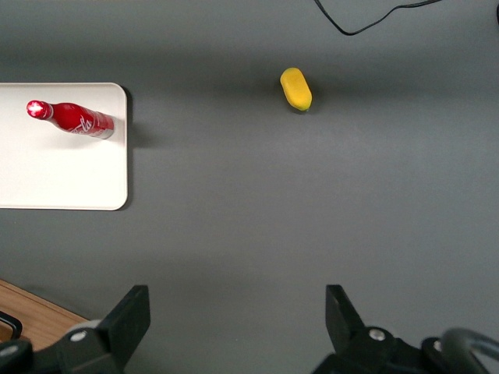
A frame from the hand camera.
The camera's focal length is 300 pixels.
Operator: If an object at the centre and the bottle @ 73,118 were listed from left to right, would the bottle @ 73,118 be listed before or after the centre object?
Robot: before
Operator: If I poke the tray @ 52,167 on its left side, will it slide toward the centre of the photo?
Robot: yes
